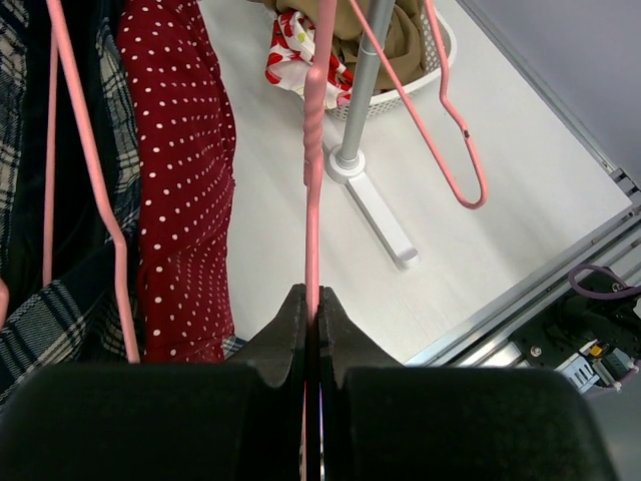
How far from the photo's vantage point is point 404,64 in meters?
0.574

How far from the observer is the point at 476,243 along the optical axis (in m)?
0.597

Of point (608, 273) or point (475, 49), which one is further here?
point (475, 49)

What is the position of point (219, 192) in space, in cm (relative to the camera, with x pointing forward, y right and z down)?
(29.7, -7.8, -3.9)

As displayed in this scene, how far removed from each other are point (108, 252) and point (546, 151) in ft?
2.266

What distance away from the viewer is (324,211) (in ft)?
1.937

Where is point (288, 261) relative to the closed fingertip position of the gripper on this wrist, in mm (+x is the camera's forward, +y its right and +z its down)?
(415, -46, 5)

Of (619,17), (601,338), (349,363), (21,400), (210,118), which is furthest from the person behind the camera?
(619,17)

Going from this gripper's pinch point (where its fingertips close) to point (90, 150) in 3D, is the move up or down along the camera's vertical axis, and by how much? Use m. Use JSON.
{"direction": "up", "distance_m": 0.057}

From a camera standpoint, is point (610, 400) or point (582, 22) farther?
point (582, 22)

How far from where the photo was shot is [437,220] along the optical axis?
0.601 meters

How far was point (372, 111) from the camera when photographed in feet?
1.999

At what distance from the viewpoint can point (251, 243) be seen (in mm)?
568

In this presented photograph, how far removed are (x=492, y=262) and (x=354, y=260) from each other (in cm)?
21.2

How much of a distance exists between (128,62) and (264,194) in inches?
13.80

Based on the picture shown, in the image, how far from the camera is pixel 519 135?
0.662 meters

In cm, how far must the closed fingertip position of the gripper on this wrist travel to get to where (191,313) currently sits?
11.2

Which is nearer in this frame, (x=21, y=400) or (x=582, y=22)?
(x=21, y=400)

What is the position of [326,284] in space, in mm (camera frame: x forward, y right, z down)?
(558, 6, 57)

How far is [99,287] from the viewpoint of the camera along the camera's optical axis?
197 mm

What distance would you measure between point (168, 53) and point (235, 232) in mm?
330

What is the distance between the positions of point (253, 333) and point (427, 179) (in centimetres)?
35.5

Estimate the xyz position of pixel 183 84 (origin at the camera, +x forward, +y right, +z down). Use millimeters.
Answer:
(270, -96, -111)

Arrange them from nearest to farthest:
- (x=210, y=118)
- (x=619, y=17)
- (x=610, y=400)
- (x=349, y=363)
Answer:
(x=349, y=363) < (x=210, y=118) < (x=610, y=400) < (x=619, y=17)

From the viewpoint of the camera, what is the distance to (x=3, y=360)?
150 millimetres

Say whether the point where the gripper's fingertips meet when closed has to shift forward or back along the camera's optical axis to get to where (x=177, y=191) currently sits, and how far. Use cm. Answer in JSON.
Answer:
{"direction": "forward", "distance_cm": 8.1}

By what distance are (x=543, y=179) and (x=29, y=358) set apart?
700mm
